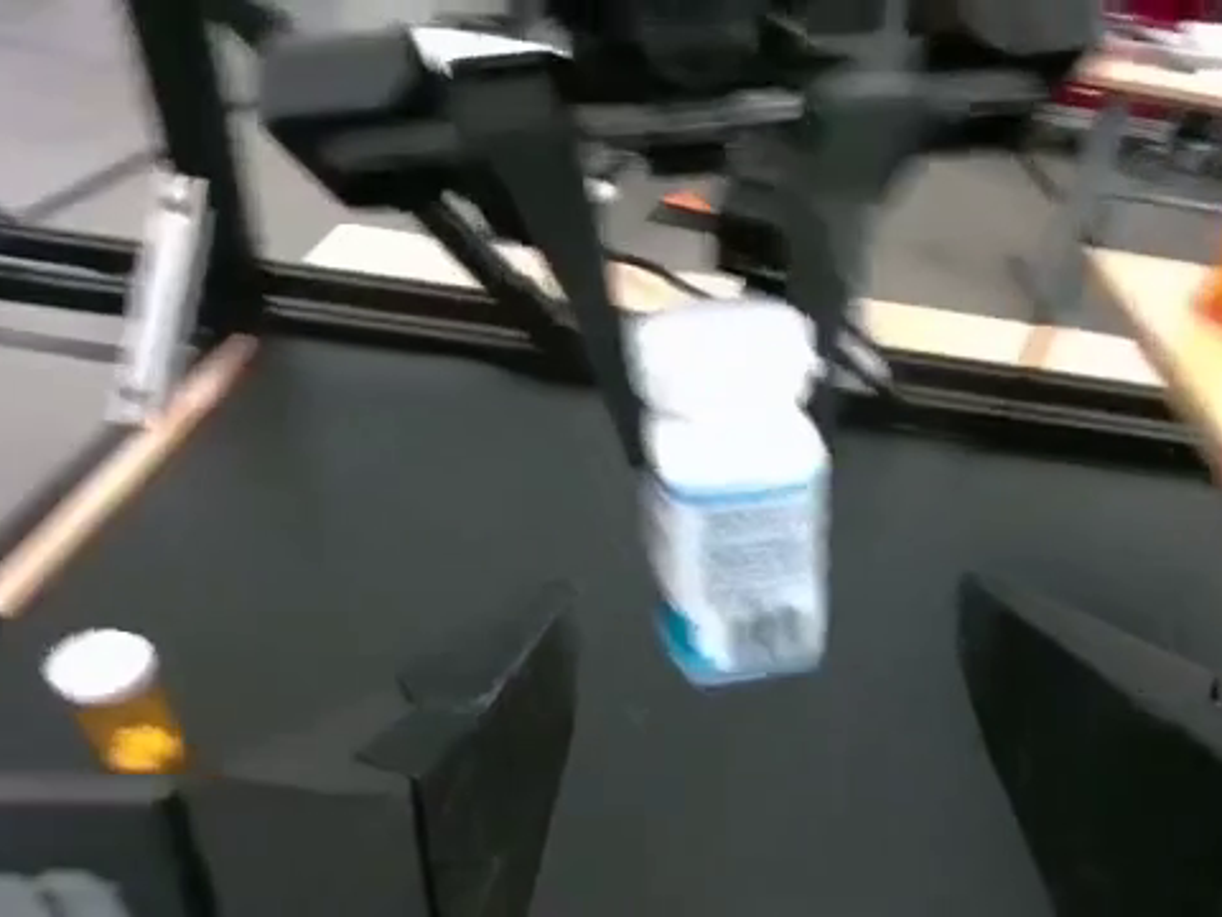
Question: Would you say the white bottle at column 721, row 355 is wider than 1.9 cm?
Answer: yep

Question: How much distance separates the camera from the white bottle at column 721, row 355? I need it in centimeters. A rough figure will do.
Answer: 18 cm

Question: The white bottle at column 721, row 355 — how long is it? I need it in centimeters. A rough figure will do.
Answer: 9 cm

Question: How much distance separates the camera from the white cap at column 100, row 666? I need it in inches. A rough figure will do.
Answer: 11 in

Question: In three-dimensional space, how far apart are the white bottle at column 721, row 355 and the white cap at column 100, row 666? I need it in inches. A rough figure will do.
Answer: 10 in

